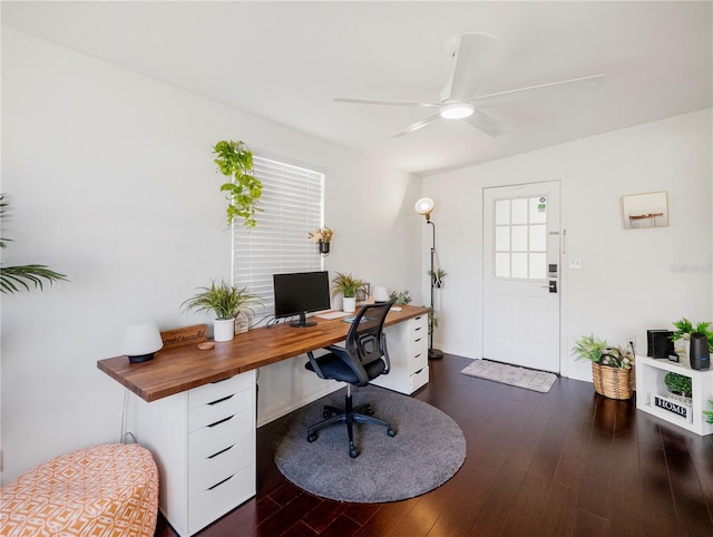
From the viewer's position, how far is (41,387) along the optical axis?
165cm

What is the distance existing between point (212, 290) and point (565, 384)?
3482 millimetres

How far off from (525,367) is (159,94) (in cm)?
429

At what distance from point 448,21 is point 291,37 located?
0.80 meters

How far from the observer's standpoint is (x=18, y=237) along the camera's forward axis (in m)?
1.58

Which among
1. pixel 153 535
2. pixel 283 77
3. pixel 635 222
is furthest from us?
pixel 635 222

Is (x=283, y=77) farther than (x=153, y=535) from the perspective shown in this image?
Yes

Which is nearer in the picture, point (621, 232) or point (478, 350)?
point (621, 232)

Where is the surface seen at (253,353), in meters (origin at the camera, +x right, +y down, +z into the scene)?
(-0.60, 0.50, 1.90)

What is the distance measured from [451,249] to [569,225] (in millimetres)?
1348

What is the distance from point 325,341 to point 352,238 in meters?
1.55

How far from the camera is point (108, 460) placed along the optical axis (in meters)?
1.59

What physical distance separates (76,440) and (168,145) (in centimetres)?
177

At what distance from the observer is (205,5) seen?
4.81ft

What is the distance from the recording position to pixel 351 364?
216 cm

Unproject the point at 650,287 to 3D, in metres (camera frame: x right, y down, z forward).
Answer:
(2.77, 0.18, 3.08)

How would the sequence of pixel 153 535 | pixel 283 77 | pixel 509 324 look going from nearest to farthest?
pixel 153 535 → pixel 283 77 → pixel 509 324

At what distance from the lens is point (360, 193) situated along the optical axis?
359 centimetres

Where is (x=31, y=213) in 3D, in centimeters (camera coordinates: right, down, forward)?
(-160, -27, 161)

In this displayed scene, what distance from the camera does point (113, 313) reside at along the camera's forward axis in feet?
6.10

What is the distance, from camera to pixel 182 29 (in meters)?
1.61

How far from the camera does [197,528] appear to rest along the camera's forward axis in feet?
5.16

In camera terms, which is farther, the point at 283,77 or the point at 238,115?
the point at 238,115
